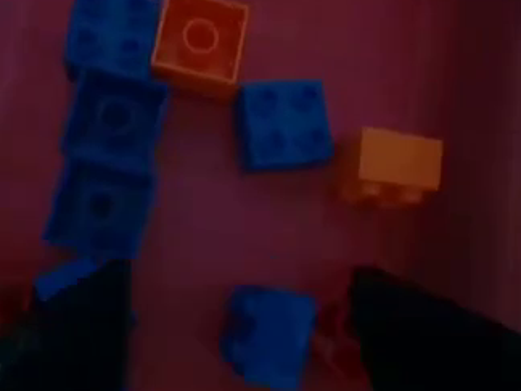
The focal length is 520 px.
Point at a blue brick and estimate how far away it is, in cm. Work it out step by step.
Pixel: (266, 337)
Edges: (257, 385), (276, 289)
Size in pixels = √((276 − 257)² + (385 − 289)²) = 98 px
Real size ≈ 3.2 cm
Depth = focal length × real size ÷ size in pixels = 520 × 3.2 ÷ 98 = 17.0 cm
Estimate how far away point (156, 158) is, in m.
0.21
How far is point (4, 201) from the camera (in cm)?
20.0
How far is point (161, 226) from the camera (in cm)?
20.7
